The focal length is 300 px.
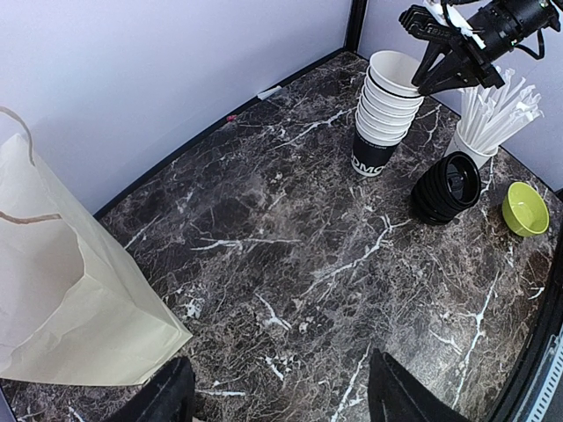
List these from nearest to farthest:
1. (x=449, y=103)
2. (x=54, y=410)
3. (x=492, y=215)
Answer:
(x=54, y=410) < (x=492, y=215) < (x=449, y=103)

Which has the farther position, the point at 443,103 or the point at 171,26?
the point at 443,103

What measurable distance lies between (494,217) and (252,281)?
470 mm

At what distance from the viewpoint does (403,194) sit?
0.503m

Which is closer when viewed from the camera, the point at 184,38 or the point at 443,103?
the point at 184,38

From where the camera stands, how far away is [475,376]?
1.128ft

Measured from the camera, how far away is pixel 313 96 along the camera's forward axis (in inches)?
24.83

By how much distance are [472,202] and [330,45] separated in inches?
22.48

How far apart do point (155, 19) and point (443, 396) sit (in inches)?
27.39

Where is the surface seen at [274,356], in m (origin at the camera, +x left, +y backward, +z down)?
(0.000, -0.379, 0.196)

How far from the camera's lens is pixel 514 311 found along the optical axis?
38.7 cm

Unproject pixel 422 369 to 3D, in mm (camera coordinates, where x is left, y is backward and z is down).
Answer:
(-214, -359, 227)

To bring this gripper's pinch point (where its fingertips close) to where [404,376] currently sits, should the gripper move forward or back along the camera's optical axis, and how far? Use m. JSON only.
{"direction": "back", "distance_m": 0.021}

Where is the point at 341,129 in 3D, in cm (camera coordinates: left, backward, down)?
(-13.5, -57.9, -16.5)

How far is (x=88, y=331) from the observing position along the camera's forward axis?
188mm

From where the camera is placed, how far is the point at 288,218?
0.483m

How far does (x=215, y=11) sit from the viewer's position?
0.424 m

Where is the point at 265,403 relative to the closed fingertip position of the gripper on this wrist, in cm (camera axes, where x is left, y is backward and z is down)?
(1.4, -25.4, 19.9)

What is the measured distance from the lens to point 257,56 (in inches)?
22.43

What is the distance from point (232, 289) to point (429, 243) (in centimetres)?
32.6

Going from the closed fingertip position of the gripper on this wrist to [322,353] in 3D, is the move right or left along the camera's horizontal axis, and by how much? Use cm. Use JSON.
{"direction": "right", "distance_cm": 6.4}

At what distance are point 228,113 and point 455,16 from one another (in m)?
0.492

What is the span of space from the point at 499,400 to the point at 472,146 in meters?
0.418

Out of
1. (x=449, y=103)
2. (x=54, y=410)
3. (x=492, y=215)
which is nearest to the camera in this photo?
(x=54, y=410)

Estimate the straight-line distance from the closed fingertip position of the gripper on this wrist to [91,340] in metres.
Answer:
0.189

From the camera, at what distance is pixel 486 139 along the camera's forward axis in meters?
0.381
